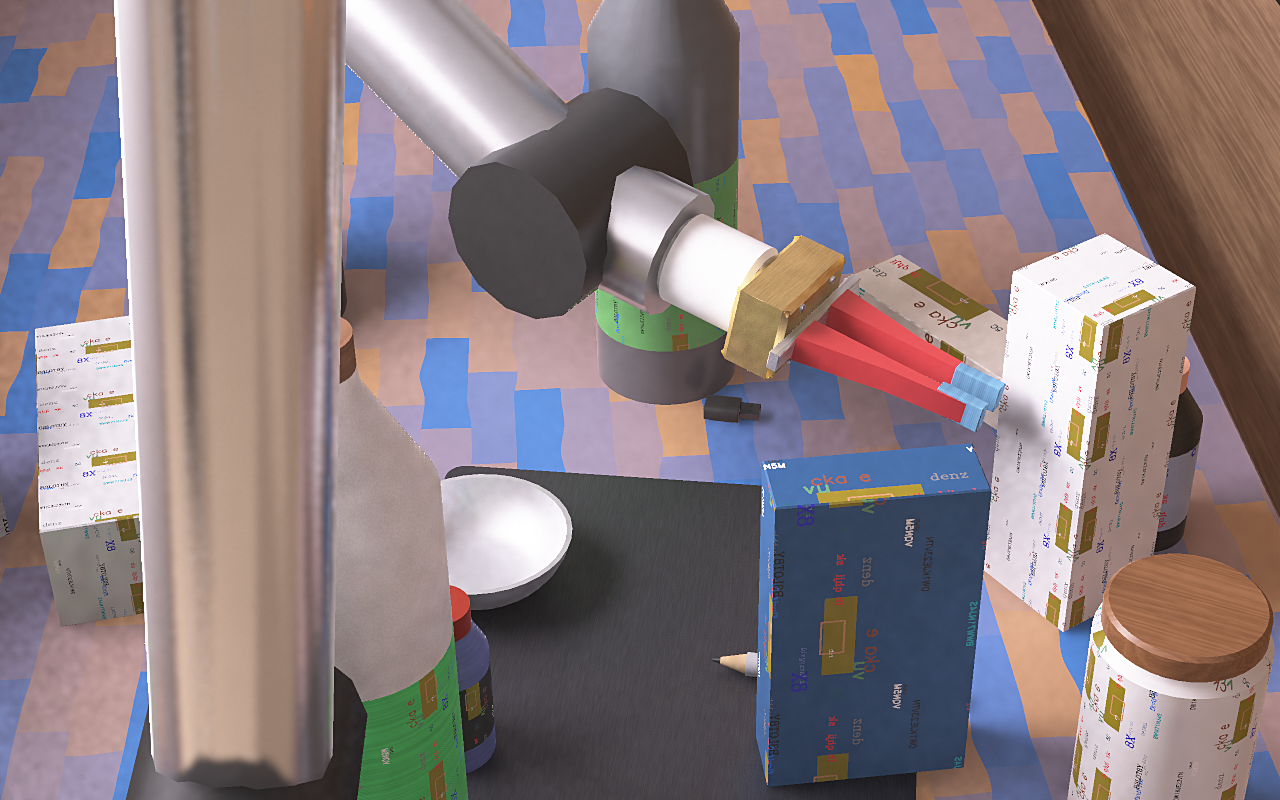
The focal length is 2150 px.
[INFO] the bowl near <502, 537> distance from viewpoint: 1222 millimetres
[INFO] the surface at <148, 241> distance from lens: 636 millimetres
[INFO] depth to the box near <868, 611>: 1008 millimetres
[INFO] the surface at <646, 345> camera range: 1313 millimetres
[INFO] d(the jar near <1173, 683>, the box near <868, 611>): 144 millimetres
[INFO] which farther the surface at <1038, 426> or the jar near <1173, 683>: The surface at <1038, 426>
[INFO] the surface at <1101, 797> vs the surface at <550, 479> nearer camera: The surface at <1101, 797>
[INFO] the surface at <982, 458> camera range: 1287 millimetres
